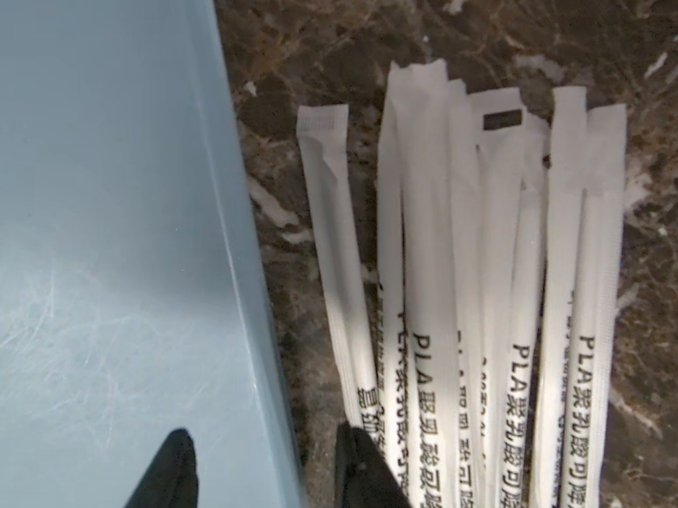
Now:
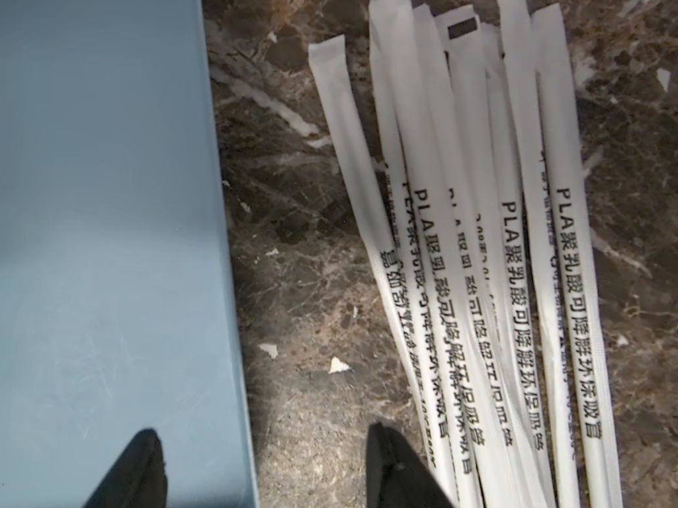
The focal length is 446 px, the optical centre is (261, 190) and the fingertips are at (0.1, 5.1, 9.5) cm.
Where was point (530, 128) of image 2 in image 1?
[564, 261]
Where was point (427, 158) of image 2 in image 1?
[435, 287]
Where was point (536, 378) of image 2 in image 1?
out of view
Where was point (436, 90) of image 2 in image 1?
[459, 197]
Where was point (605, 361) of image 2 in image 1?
out of view
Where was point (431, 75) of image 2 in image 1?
[456, 178]
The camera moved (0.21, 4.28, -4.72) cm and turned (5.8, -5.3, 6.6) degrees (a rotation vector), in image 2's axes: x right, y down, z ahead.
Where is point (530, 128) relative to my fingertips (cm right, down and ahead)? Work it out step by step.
Match in image 1: (564, 261)
Lens distortion: small
With the camera's turn undone = (564, 261) rotated by (-5.8, 5.3, -6.6) degrees = (645, 274)
Shift in y = 274 - 128 = 146 px
Pixels from centre = 274 - 190 = 84 px
Depth = (focal length × move down - pixels from centre × move ahead) / shift = (446 × 4.28 - 84 × (-4.72)) / 146 = (1908.88 - (-396.48)) / 146 = 2305.36 / 146 = 15.8 cm
Right of the camera = (x - centre x) × depth / focal length = (530 - 261) × 15.8 / 446 = 9.5 cm
Down from the camera = (y - centre y) × depth / focal length = (128 - 190) × 15.8 / 446 = -2.2 cm
From the fingertips = (right, down, depth) - fingertips = (9.5, -2.2, 15.8) - (0.1, 5.1, 9.5) = (9.4, -7.3, 6.3) cm
Between the fingers? no
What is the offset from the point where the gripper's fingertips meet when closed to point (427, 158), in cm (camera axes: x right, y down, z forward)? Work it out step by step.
Match in image 1: (435, 287)
Lens distortion: small
With the camera's turn undone = (435, 287) rotated by (-5.8, 5.3, -6.6) degrees = (503, 316)
Shift in y = 316 - 158 = 158 px
Pixels from centre = 316 - 190 = 126 px
Depth = (focal length × move down - pixels from centre × move ahead) / shift = (446 × 4.28 - 126 × (-4.72)) / 158 = (1908.88 - (-594.72)) / 158 = 2503.6 / 158 = 15.8 cm
Right of the camera = (x - centre x) × depth / focal length = (427 - 261) × 15.8 / 446 = 5.9 cm
Down from the camera = (y - centre y) × depth / focal length = (158 - 190) × 15.8 / 446 = -1.1 cm
From the fingertips = (right, down, depth) - fingertips = (5.9, -1.1, 15.8) - (0.1, 5.1, 9.5) = (5.8, -6.2, 6.3) cm
Between the fingers? no
